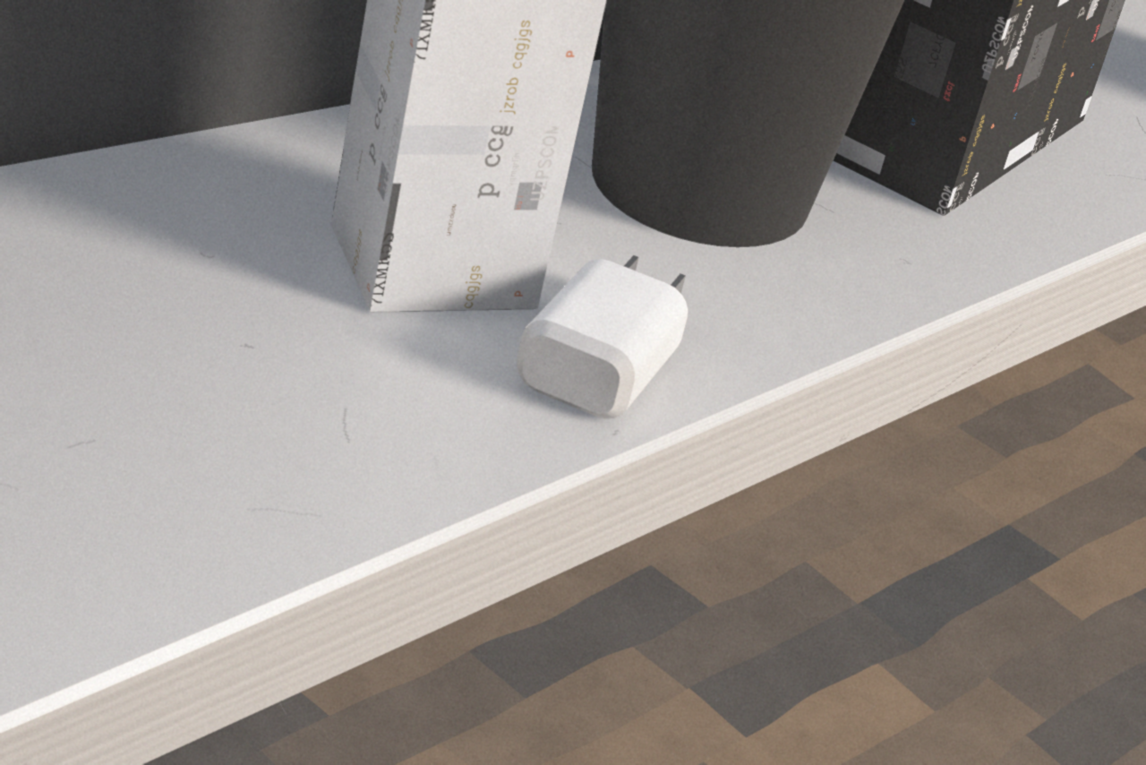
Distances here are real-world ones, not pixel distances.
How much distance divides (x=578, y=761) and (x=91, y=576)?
1.251 m

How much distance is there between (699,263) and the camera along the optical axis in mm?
651

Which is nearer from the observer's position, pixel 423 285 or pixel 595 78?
pixel 423 285

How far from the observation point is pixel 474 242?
59.9cm

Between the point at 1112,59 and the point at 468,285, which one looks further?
the point at 1112,59

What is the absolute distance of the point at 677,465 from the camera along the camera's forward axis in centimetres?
59.1

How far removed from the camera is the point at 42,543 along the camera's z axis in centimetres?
50.9

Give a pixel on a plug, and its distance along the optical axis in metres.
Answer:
(602, 337), 0.576 metres

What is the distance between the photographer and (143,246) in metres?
0.607

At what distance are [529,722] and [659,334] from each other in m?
1.194

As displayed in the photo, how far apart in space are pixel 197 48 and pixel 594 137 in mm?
109

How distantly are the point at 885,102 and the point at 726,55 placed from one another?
0.287ft

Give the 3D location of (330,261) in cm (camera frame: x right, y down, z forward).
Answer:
(-6.0, -3.0, 61.8)

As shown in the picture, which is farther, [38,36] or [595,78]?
[595,78]

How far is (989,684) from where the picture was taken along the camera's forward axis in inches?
74.35

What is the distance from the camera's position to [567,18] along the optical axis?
57.0 centimetres

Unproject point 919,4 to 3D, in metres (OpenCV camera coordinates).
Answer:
(0.093, -0.102, 0.677)

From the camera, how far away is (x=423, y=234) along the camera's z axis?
0.593m
